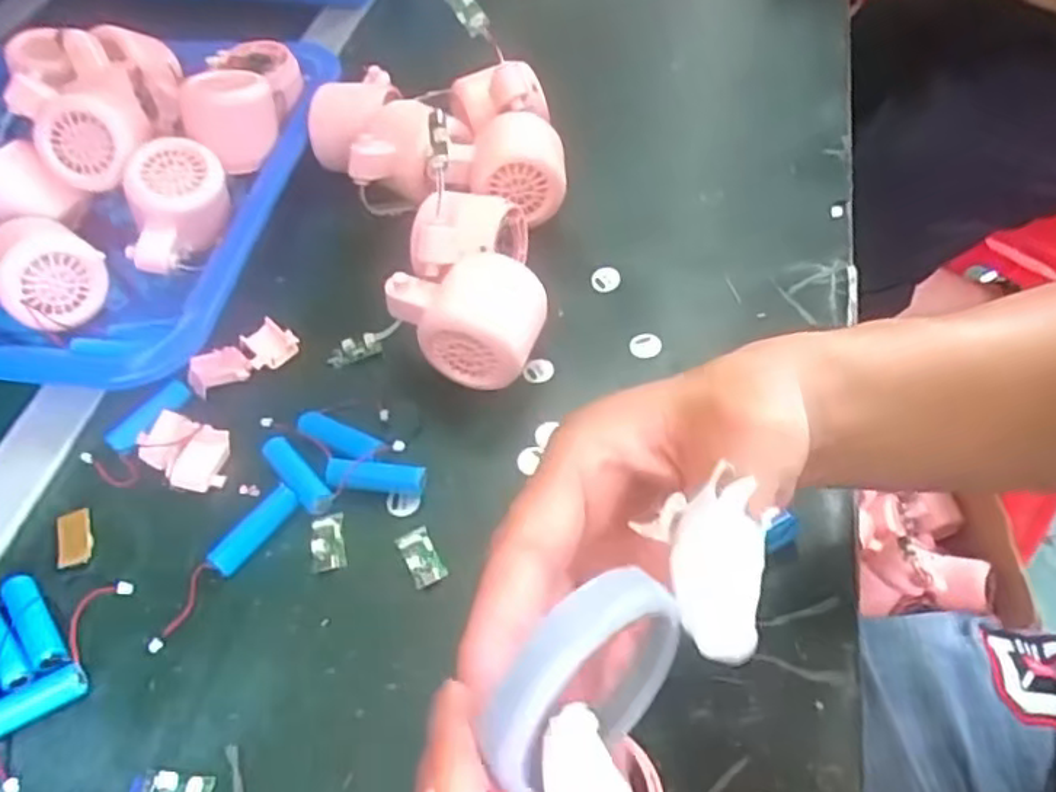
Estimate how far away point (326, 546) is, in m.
0.392
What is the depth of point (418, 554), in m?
0.383
